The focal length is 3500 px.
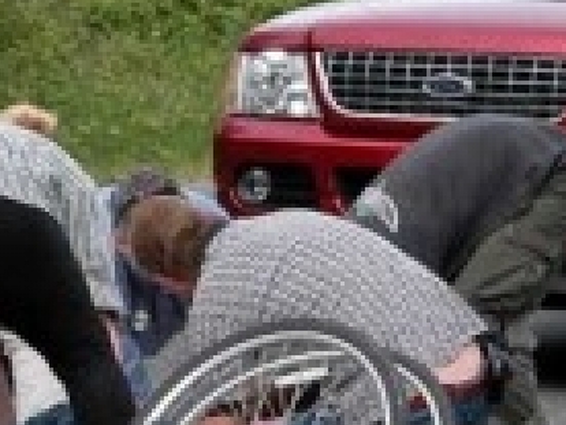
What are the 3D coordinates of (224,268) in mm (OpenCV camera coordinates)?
(-140, 136, 8467)

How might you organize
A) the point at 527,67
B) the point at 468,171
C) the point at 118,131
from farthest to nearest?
the point at 118,131
the point at 527,67
the point at 468,171

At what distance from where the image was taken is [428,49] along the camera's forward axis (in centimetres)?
1183

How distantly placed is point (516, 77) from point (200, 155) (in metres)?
10.9

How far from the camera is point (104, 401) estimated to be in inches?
343

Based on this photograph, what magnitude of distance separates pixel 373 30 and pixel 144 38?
1615 cm

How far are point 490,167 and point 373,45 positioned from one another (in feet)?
7.78

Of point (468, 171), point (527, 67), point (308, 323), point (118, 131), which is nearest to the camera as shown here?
point (308, 323)

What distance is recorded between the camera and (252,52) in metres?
12.3

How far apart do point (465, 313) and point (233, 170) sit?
12.4 feet

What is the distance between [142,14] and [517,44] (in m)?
16.8

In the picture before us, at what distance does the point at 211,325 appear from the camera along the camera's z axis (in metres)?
8.45

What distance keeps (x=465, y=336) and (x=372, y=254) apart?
11.9 inches

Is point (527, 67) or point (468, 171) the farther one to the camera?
point (527, 67)

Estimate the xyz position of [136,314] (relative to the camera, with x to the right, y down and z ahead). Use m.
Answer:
(-0.39, 0.27, 9.19)

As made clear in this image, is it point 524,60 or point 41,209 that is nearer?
point 41,209

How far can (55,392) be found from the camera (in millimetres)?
9141

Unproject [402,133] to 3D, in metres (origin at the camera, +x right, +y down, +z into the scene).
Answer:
(0.41, -0.27, 11.90)

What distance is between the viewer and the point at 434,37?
11.8 meters

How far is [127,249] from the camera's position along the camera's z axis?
8.85 m

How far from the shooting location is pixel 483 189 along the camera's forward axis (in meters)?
9.62

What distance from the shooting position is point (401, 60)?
11901 millimetres

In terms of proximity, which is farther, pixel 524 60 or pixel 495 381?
pixel 524 60
